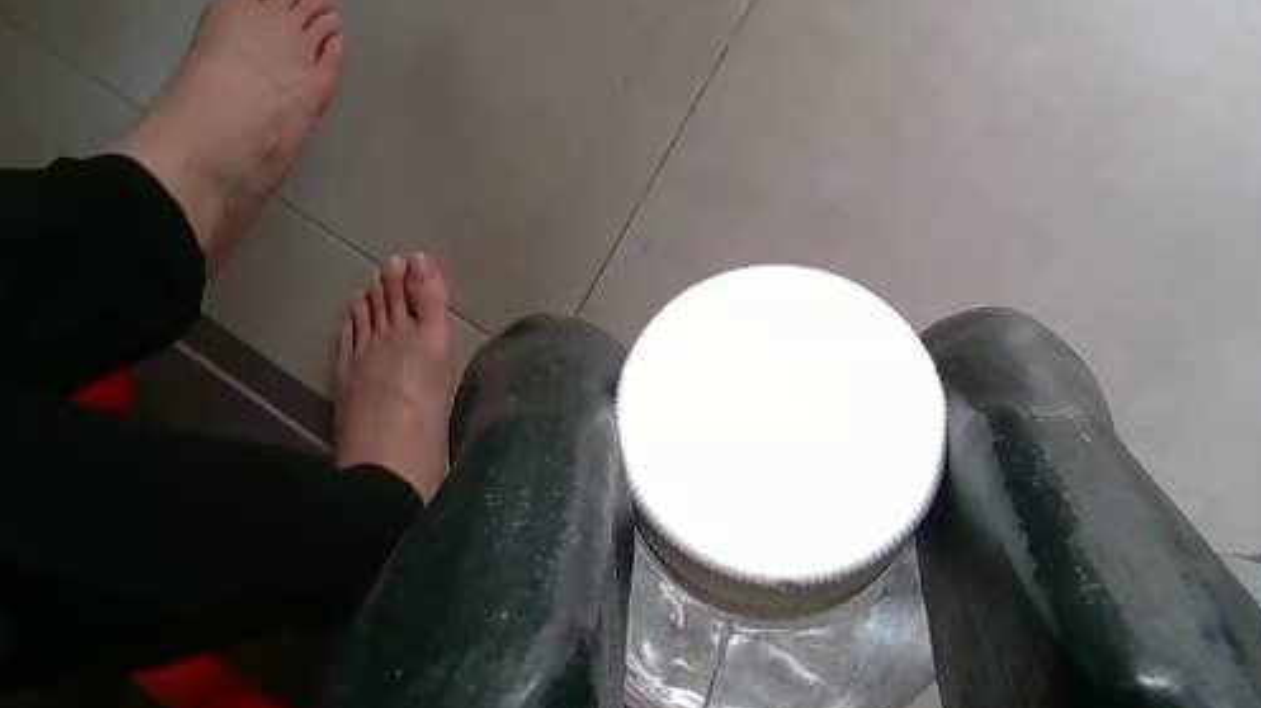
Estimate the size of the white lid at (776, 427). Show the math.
Actual size ≈ 2.6 cm
Edges: (620, 427), (945, 427)
Size in pixels = 945 - 620 = 325 px
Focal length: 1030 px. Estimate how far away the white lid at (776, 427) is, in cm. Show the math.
Distance from the camera = focal length × actual size / size in pixels = 1030 × 2.6 / 325 = 8.2 cm
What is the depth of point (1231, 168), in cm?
58.7
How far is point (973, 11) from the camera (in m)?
0.620
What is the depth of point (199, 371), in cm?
73.8
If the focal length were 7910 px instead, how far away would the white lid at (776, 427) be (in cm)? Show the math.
Distance from the camera = focal length × actual size / size in pixels = 7910 × 2.6 / 325 = 63.3 cm
